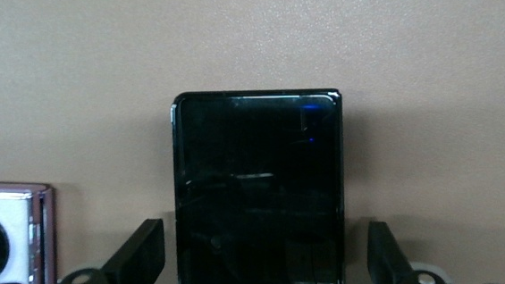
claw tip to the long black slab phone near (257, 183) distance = 4.1 centimetres.
